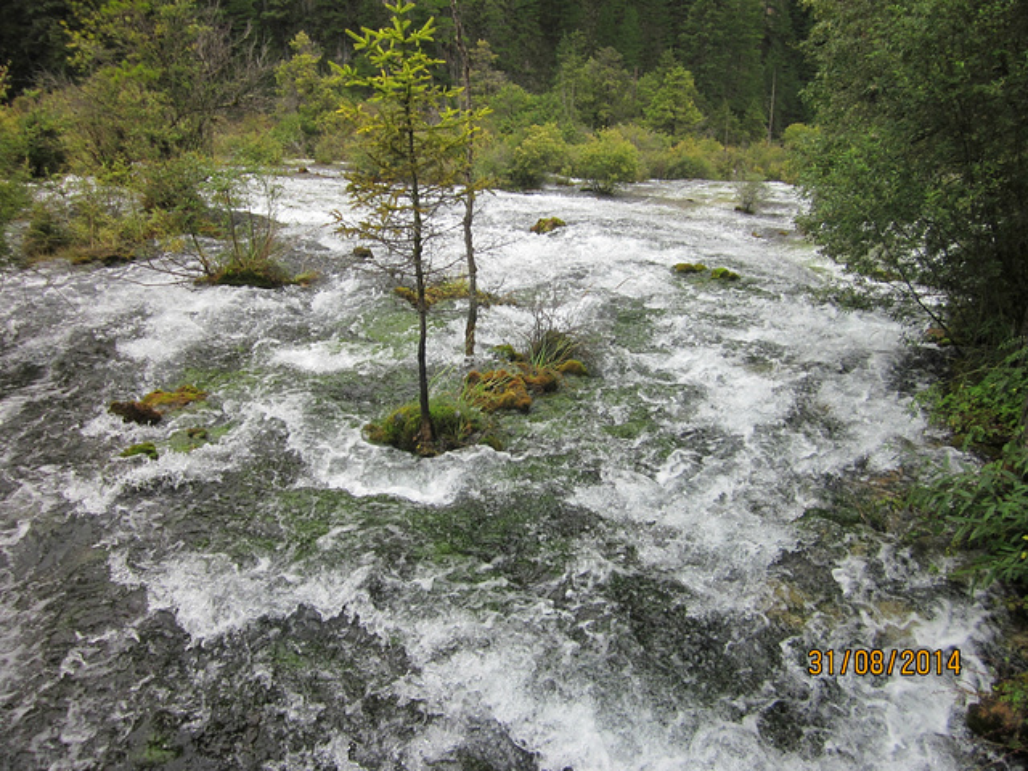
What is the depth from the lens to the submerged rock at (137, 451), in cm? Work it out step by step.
Edges: (120, 453), (158, 456)
Real span parallel to the image plane ≈ 39.8 cm
Span in the image = √((158 − 120)² + (456 − 453)²) = 38 px
Focal length ≈ 580 px
Depth = focal length × real span / span in the image = 580 × 39.8 / 38 = 607.5 cm
